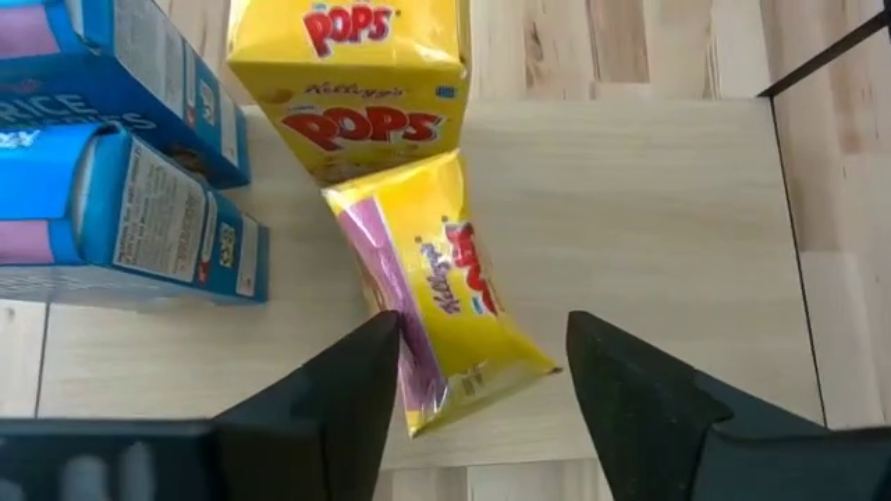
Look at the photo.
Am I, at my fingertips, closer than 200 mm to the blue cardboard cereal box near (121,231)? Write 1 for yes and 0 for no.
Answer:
1
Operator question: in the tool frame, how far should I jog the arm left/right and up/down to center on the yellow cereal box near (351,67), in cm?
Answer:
3.8 cm left; 6.2 cm up.
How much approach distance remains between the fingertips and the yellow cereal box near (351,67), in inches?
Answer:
1.7 in.
